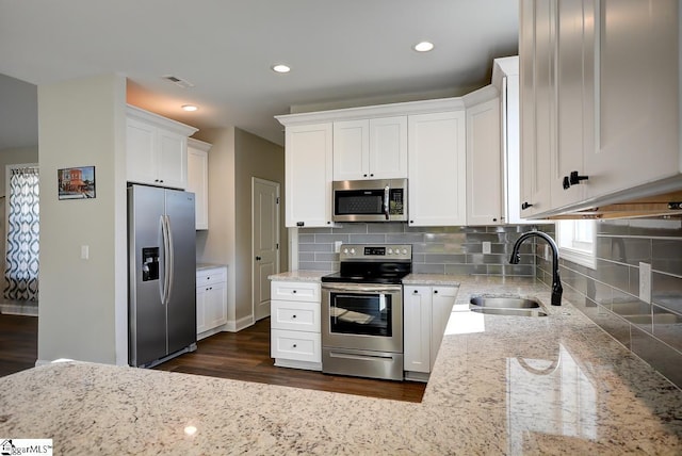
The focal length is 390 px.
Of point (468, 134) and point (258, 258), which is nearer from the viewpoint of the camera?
point (468, 134)

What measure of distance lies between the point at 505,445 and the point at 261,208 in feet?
16.9

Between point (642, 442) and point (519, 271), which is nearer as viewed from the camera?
point (642, 442)

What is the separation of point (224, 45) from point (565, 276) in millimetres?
2721

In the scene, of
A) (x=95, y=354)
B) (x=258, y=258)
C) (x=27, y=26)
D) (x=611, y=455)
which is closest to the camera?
(x=611, y=455)

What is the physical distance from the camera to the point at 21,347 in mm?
4484

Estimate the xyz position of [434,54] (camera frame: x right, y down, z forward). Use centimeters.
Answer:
(71, -132, 300)

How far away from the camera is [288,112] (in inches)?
173

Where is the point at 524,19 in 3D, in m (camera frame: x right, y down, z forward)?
(0.64, -0.73, 1.38)

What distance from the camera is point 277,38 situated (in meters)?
2.74

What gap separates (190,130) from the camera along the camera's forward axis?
4.33m

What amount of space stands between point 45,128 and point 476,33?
368cm

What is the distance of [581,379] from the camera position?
3.49 feet

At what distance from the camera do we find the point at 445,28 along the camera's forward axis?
261cm

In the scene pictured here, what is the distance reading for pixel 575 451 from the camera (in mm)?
710

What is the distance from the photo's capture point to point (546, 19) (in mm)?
1021

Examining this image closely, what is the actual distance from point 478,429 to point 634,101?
637 mm

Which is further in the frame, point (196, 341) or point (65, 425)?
point (196, 341)

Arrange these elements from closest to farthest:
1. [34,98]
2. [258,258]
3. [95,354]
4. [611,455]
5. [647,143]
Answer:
[647,143] → [611,455] → [95,354] → [34,98] → [258,258]

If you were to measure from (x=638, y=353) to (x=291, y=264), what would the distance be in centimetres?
332

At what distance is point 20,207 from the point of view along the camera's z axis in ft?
20.6

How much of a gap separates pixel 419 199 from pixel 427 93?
1.09m

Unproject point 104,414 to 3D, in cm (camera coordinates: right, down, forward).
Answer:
(-47, 37, 79)
